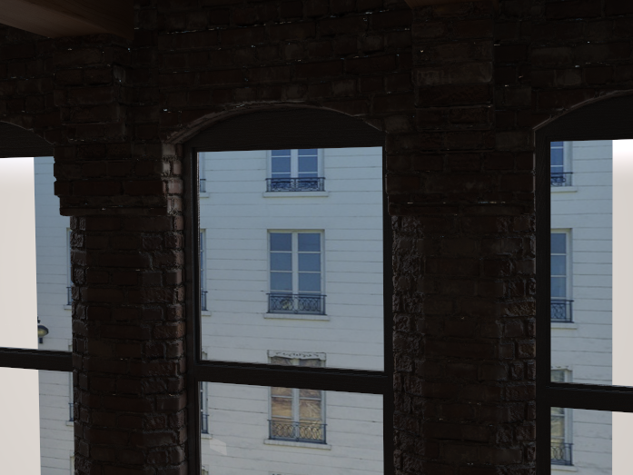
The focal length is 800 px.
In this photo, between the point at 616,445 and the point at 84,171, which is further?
the point at 84,171

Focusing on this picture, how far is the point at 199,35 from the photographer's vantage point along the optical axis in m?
3.22

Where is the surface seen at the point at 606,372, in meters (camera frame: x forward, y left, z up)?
(3.09, -1.08, -0.51)

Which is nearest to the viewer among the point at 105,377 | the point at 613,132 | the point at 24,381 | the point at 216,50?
the point at 613,132

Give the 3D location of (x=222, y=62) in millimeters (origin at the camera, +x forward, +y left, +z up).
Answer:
(3195, 379, 703)

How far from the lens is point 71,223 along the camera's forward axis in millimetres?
3562

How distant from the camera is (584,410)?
10.2 ft

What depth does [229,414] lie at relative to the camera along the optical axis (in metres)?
3.51

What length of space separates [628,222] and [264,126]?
1.47 metres

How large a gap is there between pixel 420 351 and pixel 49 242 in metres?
1.83

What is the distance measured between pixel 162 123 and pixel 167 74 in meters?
0.21

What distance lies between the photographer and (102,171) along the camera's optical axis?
3.38 metres

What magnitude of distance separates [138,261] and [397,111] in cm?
126

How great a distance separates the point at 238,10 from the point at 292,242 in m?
0.98

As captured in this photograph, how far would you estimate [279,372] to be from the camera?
11.2 feet

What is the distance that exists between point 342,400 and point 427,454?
433mm

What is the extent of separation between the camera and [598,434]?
3087 millimetres

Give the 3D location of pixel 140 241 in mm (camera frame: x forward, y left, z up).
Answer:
(3400, 752, -15)

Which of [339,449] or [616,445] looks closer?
[616,445]

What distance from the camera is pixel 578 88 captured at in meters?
2.83

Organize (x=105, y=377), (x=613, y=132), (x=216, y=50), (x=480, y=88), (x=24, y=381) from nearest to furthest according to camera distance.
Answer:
(x=480, y=88)
(x=613, y=132)
(x=216, y=50)
(x=105, y=377)
(x=24, y=381)

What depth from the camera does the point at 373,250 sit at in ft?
10.9

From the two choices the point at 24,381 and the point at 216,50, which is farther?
the point at 24,381
